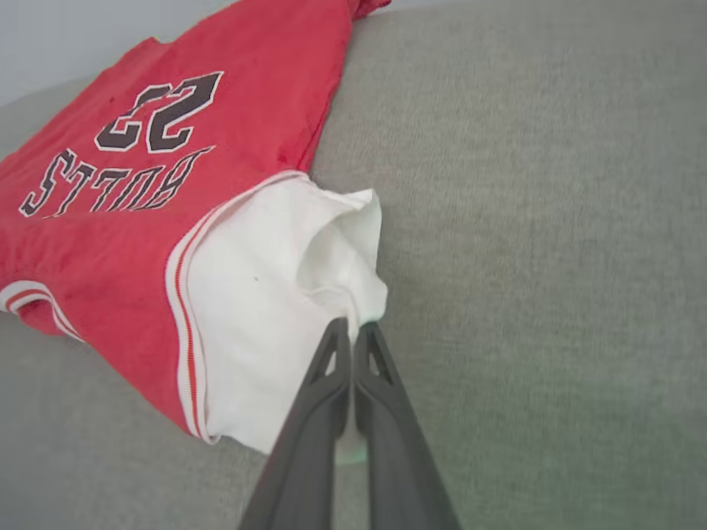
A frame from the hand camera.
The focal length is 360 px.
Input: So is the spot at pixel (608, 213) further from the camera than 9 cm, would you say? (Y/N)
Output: Y
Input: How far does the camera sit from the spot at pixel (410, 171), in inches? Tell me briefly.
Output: From the viewpoint of this photo, the spot at pixel (410, 171) is 8.1 in away.
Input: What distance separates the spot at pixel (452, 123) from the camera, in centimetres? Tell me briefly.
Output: The distance from the camera to the spot at pixel (452, 123) is 21.2 cm.
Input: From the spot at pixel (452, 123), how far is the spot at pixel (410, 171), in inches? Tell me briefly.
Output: From the spot at pixel (452, 123) to the spot at pixel (410, 171) it is 1.6 in.
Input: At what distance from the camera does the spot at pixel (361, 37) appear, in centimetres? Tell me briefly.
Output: From where the picture was taken, the spot at pixel (361, 37) is about 28.0 cm away.
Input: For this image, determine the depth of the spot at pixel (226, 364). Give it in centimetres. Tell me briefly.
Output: Relative to the camera, the spot at pixel (226, 364) sits at a depth of 14.5 cm.
